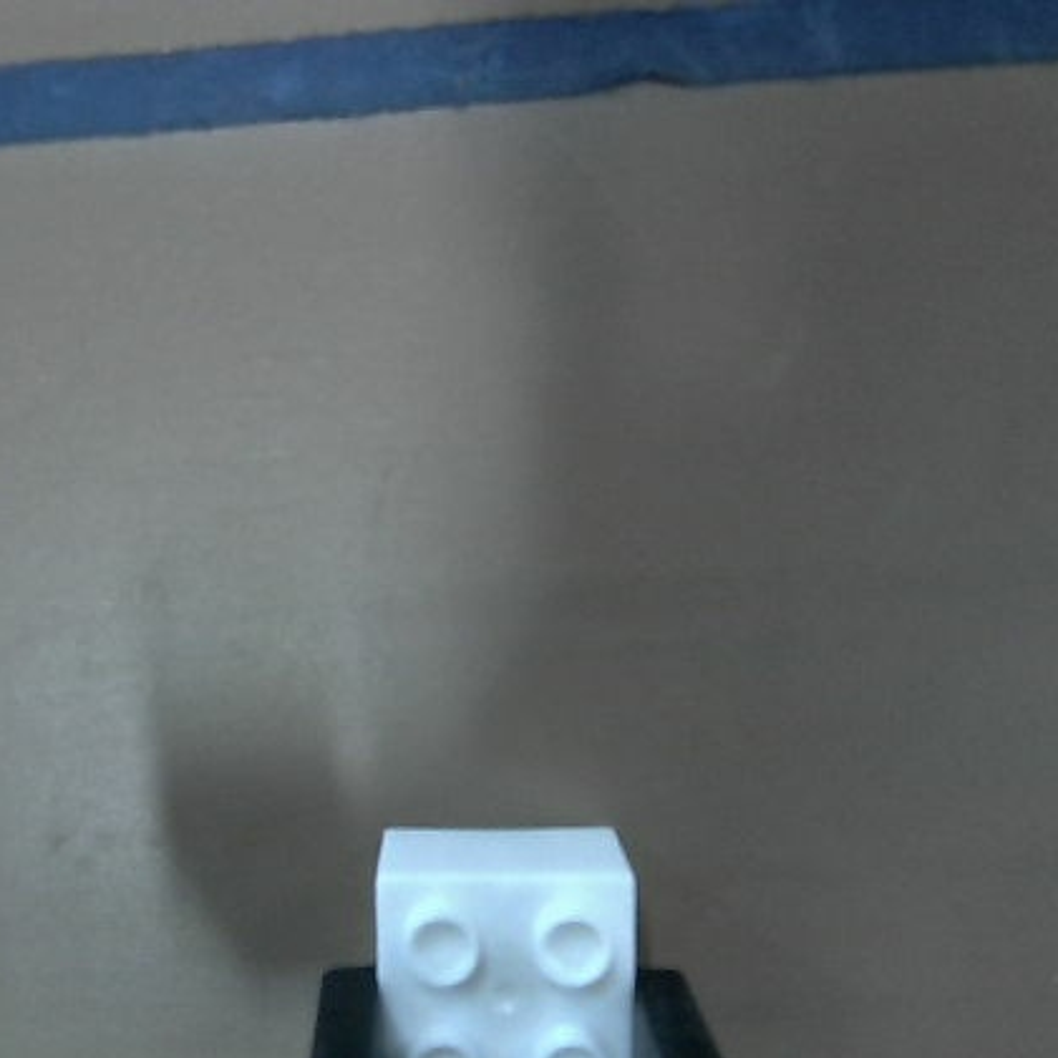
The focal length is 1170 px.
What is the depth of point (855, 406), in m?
0.157
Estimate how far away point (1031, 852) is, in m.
0.163
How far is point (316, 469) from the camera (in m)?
0.159
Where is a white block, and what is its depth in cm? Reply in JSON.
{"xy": [505, 925], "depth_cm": 14.4}
